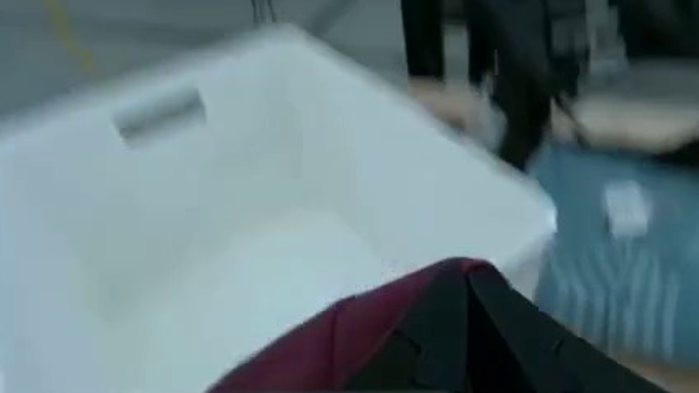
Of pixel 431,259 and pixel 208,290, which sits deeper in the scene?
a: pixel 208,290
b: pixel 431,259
a

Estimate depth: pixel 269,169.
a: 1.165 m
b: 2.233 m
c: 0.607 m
c

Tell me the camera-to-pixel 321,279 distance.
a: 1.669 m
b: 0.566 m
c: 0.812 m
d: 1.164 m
b

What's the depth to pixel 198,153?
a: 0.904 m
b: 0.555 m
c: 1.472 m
b

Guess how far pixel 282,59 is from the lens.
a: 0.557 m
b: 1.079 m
a

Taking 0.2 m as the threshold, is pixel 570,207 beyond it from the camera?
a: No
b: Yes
b

